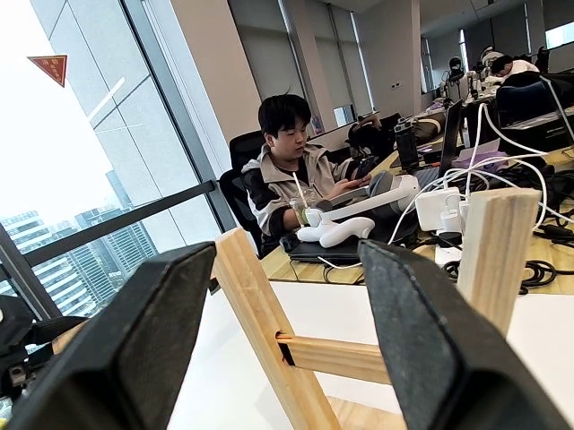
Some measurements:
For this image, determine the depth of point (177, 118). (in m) 1.773 m
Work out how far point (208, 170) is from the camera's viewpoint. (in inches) 73.2 in
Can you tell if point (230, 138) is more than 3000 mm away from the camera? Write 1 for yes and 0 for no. 0
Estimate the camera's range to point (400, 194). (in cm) 65.2 cm
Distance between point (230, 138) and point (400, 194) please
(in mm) 1318 mm
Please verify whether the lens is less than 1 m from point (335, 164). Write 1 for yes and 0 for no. 0
